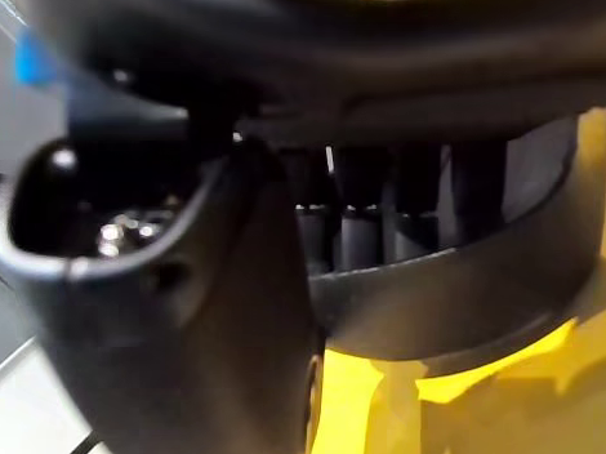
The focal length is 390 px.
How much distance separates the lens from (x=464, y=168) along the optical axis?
81 millimetres

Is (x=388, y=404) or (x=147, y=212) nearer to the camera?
(x=147, y=212)

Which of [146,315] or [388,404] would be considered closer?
[146,315]

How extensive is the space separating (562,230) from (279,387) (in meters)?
0.073

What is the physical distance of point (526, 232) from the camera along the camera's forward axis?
0.082 m

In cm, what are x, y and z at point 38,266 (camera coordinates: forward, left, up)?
(4.6, 2.8, -0.4)

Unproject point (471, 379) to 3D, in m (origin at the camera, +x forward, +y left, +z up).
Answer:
(0.114, -0.050, -0.046)

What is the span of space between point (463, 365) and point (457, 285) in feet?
0.130

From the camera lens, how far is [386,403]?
0.415 ft

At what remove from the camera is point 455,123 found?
0.186ft

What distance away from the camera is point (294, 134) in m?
0.060

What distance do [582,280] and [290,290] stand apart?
8.8cm

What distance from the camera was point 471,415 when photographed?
0.107 m

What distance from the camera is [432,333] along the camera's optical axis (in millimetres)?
97

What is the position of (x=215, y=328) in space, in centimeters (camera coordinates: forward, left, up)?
(5.3, 1.1, -1.3)

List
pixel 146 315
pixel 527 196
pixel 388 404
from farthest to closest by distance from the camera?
pixel 388 404
pixel 527 196
pixel 146 315

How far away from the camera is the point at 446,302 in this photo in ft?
0.295

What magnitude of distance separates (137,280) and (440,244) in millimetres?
69

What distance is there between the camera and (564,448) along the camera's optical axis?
0.089m

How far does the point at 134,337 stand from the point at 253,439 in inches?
1.14

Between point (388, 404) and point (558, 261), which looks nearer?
point (558, 261)

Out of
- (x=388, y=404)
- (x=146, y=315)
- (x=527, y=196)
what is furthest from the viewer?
(x=388, y=404)

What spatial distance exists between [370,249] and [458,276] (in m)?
0.021
